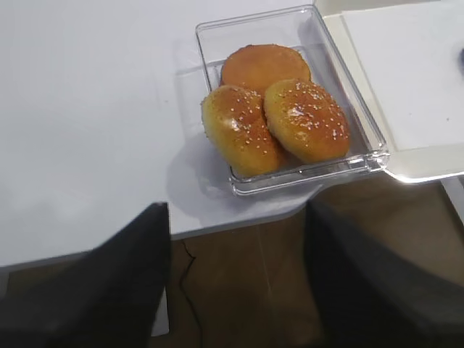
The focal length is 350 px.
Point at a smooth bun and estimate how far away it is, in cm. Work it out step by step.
Location: (264, 65)
Edge pixels: (221, 71), (309, 71)
Apparent size = 309 - 221 = 88 px
True size ≈ 9.3 cm
Distance from the camera = focal length * true size / apparent size = 350 * 9.3 / 88 = 37.0 cm
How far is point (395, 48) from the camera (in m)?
0.421
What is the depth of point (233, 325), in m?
1.030
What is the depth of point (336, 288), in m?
0.090
